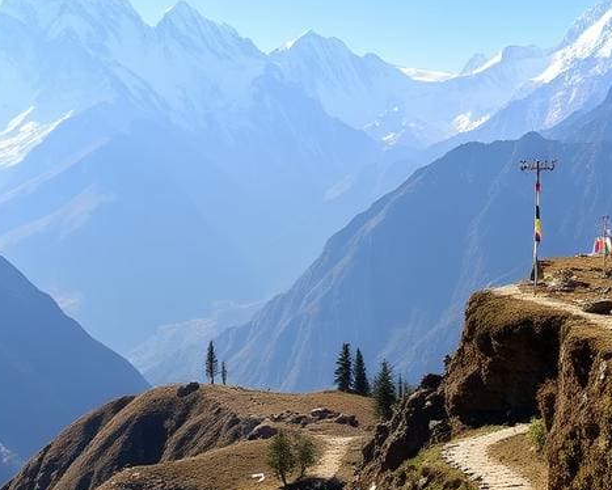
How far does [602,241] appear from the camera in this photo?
47157 mm

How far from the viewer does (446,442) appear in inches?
1883

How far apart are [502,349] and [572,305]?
4.54 metres

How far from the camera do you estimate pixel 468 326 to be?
160 feet

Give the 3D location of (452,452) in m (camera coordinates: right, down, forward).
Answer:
(7.78, 10.95, 43.15)

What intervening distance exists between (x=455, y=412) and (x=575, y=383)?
798 inches

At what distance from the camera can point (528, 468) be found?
119ft

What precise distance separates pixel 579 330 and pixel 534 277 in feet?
77.9

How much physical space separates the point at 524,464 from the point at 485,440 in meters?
6.29

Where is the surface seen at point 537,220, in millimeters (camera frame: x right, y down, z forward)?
(14852, -1528, 51620)

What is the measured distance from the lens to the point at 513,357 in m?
42.9

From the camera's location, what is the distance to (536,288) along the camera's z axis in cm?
4979

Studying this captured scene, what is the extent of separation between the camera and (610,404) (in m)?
23.4

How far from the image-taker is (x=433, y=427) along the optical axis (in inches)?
1997

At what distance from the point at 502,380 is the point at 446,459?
5917mm

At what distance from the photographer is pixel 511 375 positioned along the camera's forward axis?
4462 centimetres

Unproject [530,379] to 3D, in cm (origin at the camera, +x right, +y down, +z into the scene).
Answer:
(1214, 728, 4380)
